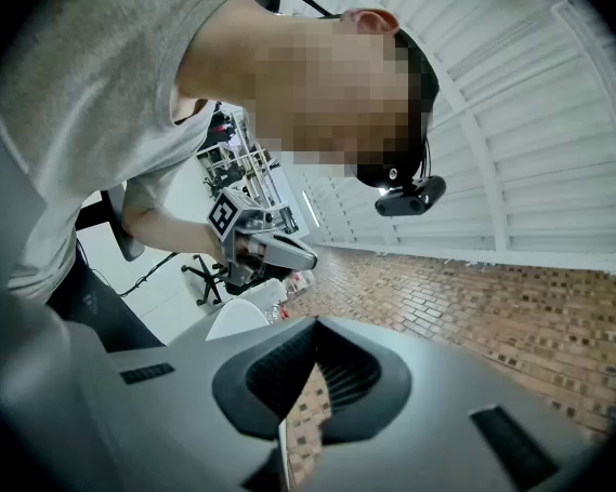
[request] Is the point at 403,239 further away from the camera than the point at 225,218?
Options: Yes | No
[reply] Yes
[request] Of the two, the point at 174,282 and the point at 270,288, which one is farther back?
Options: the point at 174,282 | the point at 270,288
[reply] the point at 270,288
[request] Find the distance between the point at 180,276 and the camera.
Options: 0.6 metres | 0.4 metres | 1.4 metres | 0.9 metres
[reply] 1.4 metres
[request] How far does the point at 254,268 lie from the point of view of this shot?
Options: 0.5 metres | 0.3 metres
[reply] 0.3 metres
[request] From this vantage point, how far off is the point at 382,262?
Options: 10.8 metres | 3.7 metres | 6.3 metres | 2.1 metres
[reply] 2.1 metres
